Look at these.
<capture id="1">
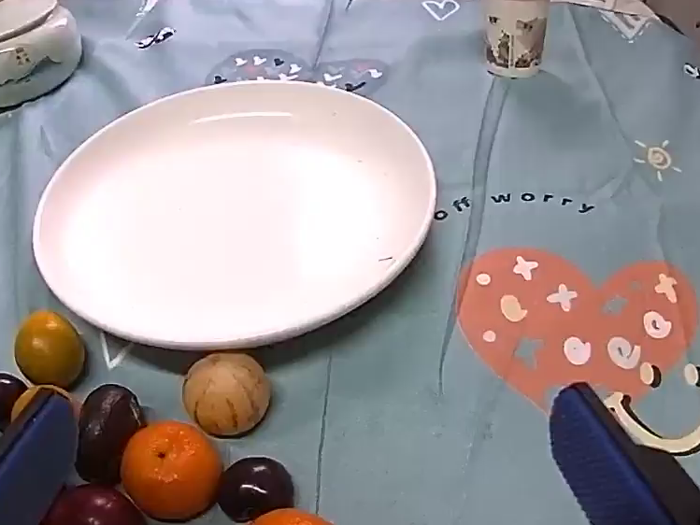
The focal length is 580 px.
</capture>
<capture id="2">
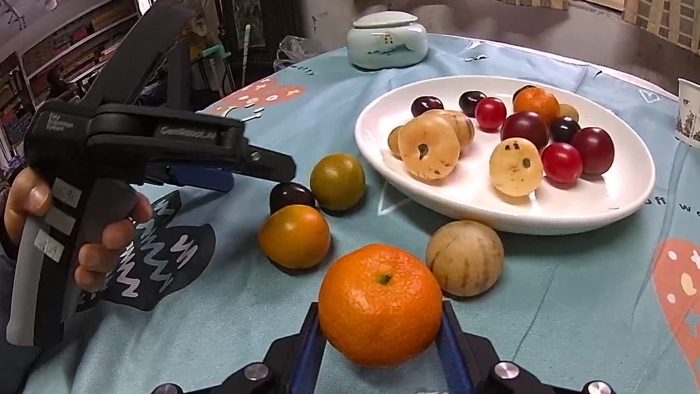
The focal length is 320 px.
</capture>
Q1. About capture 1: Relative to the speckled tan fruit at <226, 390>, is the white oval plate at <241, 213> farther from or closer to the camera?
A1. Farther.

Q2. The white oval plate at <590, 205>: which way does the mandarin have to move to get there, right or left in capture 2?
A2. Right.

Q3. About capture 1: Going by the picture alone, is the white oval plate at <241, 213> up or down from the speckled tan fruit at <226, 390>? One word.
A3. Up.

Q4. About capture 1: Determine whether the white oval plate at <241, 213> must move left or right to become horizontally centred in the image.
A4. Right.

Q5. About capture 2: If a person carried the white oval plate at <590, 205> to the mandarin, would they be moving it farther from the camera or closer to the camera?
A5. Closer.

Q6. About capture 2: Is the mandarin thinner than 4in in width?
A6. Yes.

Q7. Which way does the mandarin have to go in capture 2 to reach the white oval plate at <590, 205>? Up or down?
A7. Up.

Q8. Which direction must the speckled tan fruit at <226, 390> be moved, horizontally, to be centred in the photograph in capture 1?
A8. Right.

